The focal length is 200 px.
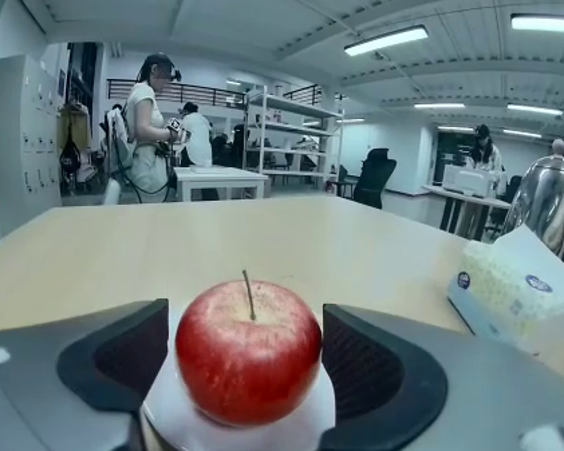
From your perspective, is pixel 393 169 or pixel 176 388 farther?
pixel 393 169

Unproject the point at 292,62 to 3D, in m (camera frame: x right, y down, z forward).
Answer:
(0.324, -3.168, 3.266)

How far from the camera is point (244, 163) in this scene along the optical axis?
3.444 meters

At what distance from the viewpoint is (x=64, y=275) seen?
0.165m

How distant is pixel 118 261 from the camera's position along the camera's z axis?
0.731ft

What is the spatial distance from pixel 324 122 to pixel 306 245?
175.29 inches

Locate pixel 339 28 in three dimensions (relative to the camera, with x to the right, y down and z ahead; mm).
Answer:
(893, -2571, 1990)

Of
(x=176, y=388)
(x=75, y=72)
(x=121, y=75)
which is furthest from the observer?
(x=121, y=75)

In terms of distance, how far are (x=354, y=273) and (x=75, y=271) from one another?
375 millimetres

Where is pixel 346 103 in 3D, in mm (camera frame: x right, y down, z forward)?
(2006, -3522, 5340)

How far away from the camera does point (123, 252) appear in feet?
0.814

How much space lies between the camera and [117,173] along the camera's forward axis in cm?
95.2

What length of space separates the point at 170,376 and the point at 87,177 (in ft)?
12.543

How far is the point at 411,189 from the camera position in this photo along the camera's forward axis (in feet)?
17.438

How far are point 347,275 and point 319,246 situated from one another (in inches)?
3.55

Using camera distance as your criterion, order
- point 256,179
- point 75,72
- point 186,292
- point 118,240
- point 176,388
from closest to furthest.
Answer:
point 176,388
point 186,292
point 118,240
point 256,179
point 75,72

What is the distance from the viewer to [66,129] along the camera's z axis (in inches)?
68.12

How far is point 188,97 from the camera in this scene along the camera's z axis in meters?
6.237

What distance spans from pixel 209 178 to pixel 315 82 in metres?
4.005

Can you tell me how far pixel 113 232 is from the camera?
0.981ft

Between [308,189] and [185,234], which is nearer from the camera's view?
[185,234]

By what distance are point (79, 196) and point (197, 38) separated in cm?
308.6

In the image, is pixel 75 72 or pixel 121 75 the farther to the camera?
pixel 121 75
